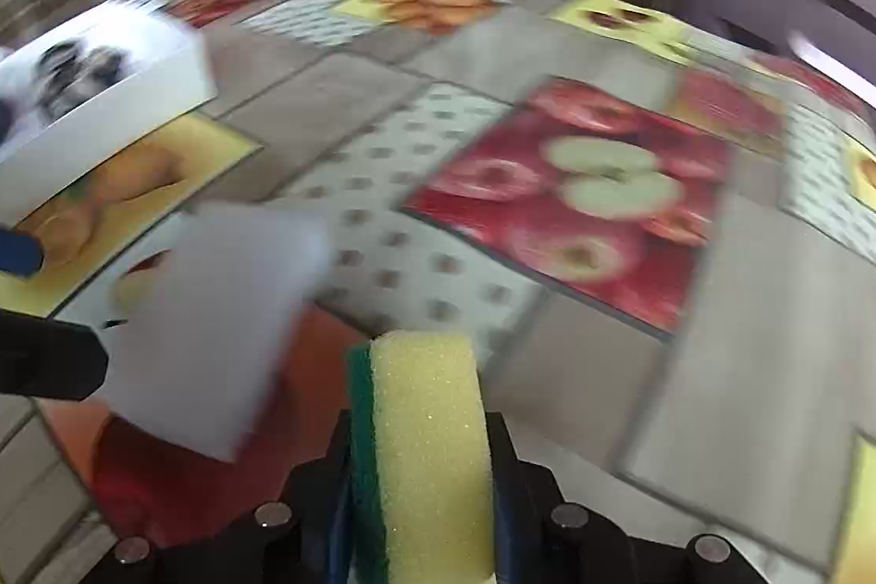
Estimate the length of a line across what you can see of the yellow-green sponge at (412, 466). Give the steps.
True span ≈ 2.5 cm
Edge pixels: (351, 469), (489, 464)
Span in pixels = √((489 − 351)² + (469 − 464)²) = 138 px
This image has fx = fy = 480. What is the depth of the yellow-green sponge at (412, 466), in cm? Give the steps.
Depth = focal length × true span / span in pixels = 480 × 2.5 / 138 = 8.7 cm
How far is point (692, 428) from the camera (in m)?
0.126
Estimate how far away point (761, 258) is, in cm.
16.5
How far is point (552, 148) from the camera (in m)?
0.217
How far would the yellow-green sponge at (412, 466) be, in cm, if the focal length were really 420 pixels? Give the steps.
Depth = focal length × true span / span in pixels = 420 × 2.5 / 138 = 7.6 cm
